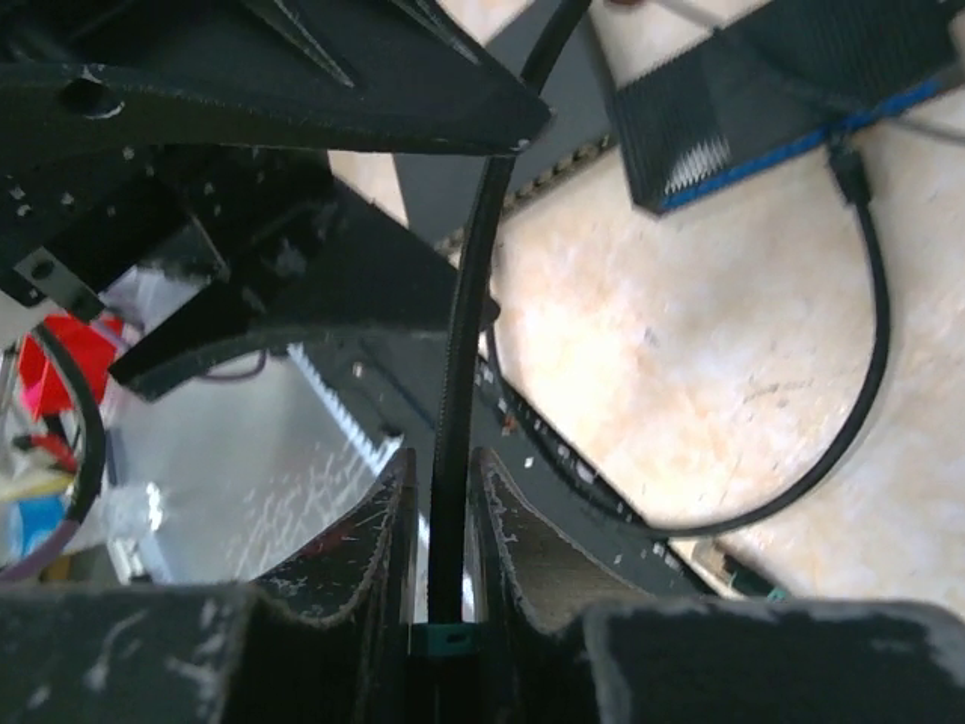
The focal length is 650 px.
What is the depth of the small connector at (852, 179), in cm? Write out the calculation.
Real size ≈ 3.1 cm
Opposite edges: (838, 137), (861, 206)
Apparent size = √((861 - 838)² + (206 - 137)²) = 73 px
Distance = focal length · real size / apparent size = 650 · 3.1 / 73 = 27.6 cm
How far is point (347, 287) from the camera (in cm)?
21.3
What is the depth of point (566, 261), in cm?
38.7
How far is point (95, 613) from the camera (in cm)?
3.3
